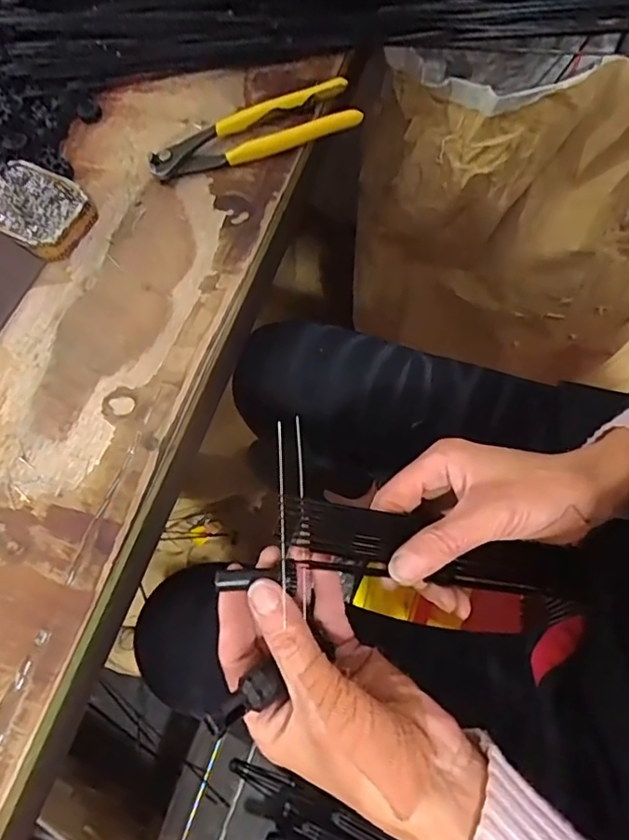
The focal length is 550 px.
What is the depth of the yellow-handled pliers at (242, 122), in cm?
43.0
